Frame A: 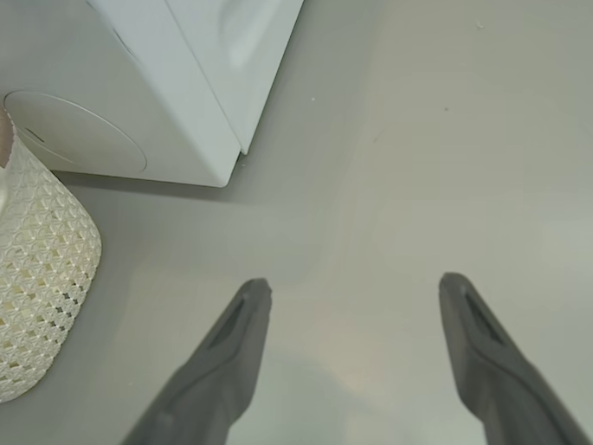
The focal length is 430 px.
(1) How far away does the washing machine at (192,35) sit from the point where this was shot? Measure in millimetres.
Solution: 334 millimetres.
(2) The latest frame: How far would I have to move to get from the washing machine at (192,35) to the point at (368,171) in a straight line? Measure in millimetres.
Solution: 182 millimetres.
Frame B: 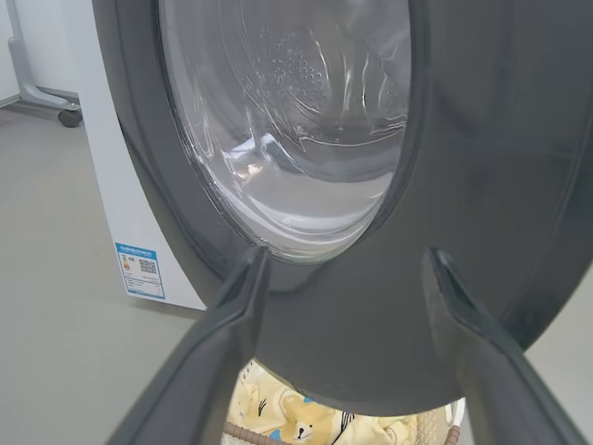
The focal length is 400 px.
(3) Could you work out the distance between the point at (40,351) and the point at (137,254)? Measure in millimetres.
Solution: 198 millimetres.
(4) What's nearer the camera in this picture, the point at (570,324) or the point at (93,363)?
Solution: The point at (93,363).
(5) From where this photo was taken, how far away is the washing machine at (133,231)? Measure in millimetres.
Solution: 597 millimetres.
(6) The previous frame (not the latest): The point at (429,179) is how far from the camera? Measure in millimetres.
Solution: 384 millimetres.
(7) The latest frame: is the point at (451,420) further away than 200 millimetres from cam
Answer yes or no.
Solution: Yes.
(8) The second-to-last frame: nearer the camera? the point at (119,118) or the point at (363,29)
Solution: The point at (119,118).
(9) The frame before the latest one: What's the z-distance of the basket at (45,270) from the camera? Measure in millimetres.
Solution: 352 millimetres.
